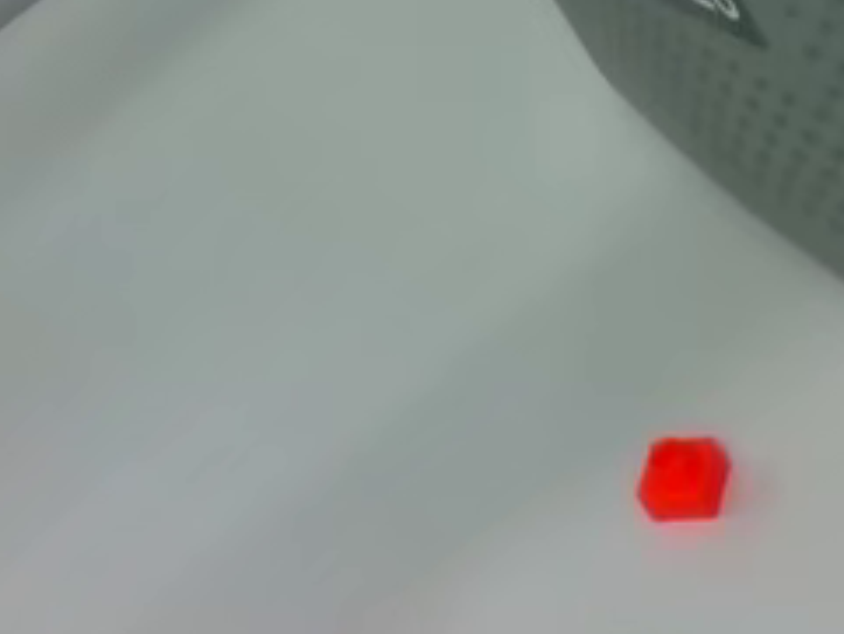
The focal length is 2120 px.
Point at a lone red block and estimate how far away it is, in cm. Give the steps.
Location: (681, 481)
Edge pixels: (639, 479), (730, 479)
Span in pixels = 730 - 639 = 91 px
Physical span ≈ 2.0 cm
Depth = focal length * physical span / span in pixels = 2120 * 2.0 / 91 = 46.6 cm
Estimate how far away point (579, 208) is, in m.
0.57
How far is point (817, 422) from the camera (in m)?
0.47
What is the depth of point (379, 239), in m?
0.60
